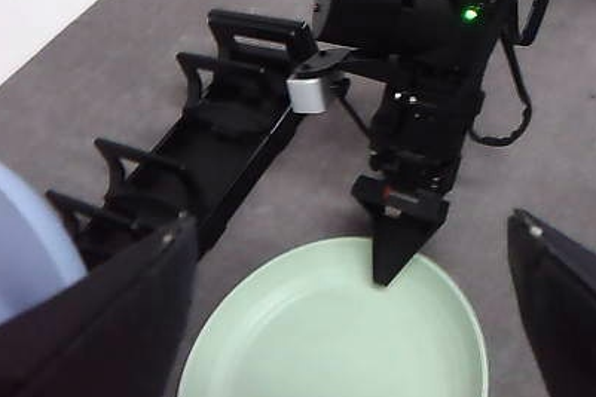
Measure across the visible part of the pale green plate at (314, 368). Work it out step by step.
Physical size ≈ 19.6 cm
Opposite edges: (192, 345), (485, 345)
Apparent size = 485 − 192 = 293 px
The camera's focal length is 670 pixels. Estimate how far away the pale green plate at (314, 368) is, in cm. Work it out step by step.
Depth = focal length × physical size / apparent size = 670 × 19.6 / 293 = 44.8 cm
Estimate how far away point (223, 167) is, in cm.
60.6
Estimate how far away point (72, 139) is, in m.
0.70
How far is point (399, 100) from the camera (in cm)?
41.6
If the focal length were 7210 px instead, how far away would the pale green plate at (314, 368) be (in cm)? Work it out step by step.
Depth = focal length × physical size / apparent size = 7210 × 19.6 / 293 = 482.3 cm
